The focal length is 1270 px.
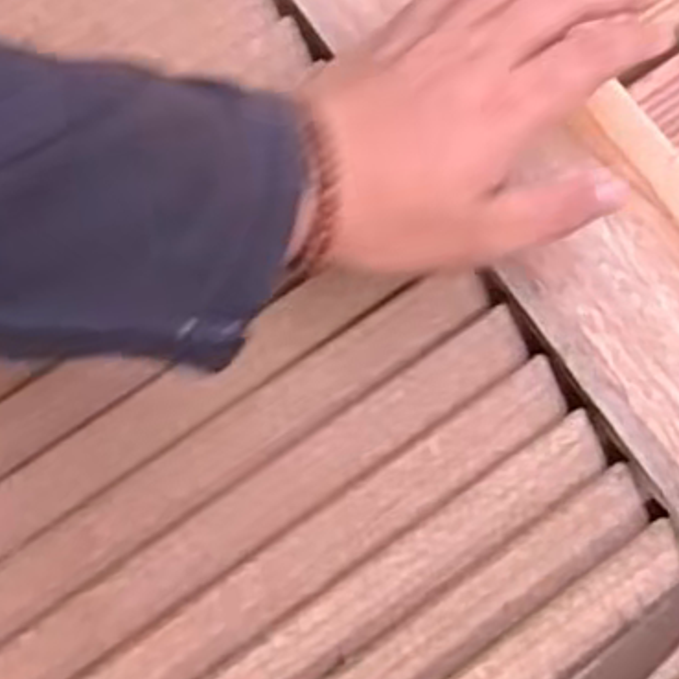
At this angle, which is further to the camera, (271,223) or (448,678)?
(448,678)

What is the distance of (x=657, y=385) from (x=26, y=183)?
250mm

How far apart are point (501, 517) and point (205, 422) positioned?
118 mm

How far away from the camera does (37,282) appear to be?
35.0cm

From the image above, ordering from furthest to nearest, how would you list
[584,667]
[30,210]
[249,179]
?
[584,667] → [249,179] → [30,210]

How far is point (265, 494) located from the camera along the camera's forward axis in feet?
1.612

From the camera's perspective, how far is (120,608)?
0.486 metres

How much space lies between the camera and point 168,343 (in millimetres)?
380

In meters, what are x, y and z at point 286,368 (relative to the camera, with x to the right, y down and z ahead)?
(-0.020, 0.011, 0.500)

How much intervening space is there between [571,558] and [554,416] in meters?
0.053

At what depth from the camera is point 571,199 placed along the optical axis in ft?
1.444

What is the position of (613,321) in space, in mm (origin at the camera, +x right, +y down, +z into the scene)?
(105, -7, 482)

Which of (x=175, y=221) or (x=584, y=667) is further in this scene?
(x=584, y=667)

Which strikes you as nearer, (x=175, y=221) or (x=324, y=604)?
(x=175, y=221)

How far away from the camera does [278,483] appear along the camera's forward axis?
0.492m

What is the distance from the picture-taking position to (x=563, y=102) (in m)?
0.433

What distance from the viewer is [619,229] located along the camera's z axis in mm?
489

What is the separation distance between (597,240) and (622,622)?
0.143m

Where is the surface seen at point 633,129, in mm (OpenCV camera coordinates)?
(123, -87, 518)

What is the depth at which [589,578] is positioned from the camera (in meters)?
0.473

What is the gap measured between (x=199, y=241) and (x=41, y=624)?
0.186 meters

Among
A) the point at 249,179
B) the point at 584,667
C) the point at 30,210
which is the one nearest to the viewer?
the point at 30,210

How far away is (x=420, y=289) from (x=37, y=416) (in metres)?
0.152
